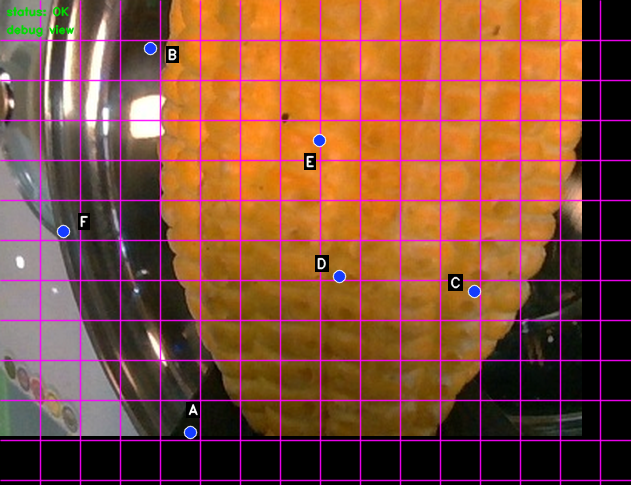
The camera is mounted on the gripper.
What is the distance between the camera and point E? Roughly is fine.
6 centimetres
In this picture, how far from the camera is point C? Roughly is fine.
7 centimetres
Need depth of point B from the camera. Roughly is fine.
19 centimetres
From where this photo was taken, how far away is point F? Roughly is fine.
20 centimetres
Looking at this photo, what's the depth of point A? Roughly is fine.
7 centimetres
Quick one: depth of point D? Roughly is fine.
6 centimetres
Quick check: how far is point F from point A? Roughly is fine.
15 centimetres
